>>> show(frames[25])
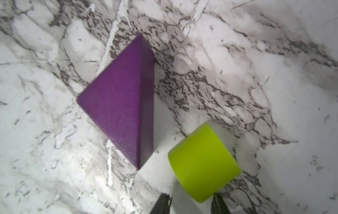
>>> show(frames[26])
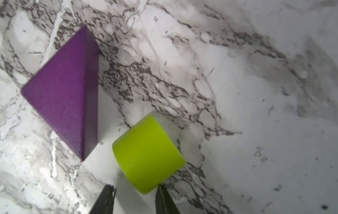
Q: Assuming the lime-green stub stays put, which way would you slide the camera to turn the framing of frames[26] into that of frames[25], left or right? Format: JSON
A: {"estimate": "left"}
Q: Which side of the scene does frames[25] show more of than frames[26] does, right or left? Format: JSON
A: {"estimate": "left"}
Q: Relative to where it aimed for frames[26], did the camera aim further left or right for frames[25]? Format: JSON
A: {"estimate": "left"}
